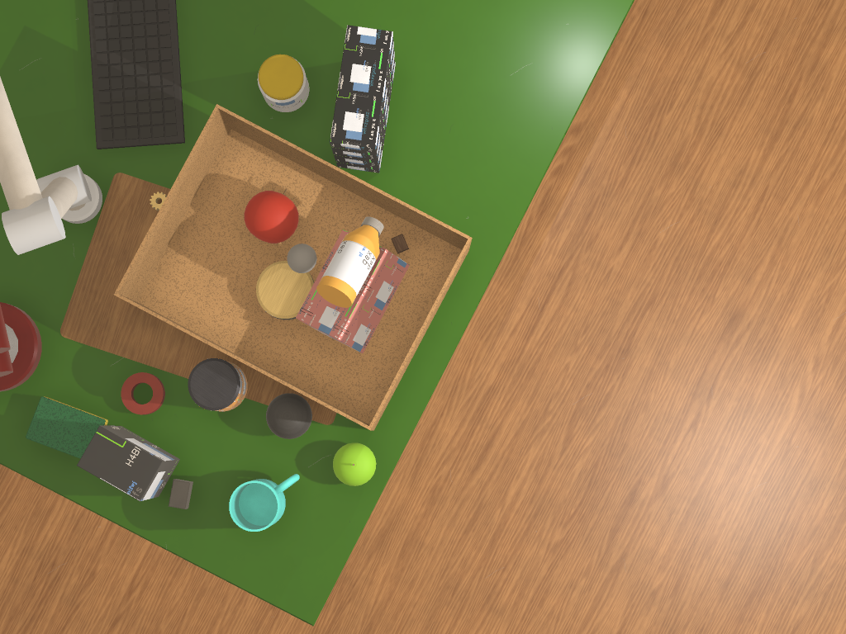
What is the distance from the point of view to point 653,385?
322.0cm

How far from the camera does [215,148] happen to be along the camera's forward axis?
99.91 inches

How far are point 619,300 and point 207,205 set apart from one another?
0.956 meters

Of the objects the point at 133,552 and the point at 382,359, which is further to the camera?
the point at 133,552

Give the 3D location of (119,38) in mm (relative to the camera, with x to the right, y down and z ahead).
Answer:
(-450, -413, 2581)

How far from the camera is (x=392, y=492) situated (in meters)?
3.207

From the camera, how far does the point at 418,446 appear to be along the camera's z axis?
321.3 cm

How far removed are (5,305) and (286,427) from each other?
1.473ft

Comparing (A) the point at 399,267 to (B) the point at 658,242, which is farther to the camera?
(B) the point at 658,242

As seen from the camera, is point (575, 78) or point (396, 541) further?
point (396, 541)

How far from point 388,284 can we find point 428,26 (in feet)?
1.325

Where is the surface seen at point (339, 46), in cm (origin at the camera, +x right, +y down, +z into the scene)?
(-12.4, -40.3, 259.4)

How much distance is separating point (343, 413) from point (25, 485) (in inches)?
41.19

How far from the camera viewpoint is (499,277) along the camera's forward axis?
127.29 inches

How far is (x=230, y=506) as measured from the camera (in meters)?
2.445

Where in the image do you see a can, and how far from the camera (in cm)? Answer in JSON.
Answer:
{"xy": [217, 385], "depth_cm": 244.9}

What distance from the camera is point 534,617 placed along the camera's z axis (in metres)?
3.192

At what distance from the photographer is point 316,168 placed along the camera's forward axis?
8.265 ft

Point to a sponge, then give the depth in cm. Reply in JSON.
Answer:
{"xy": [63, 427], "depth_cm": 253.0}
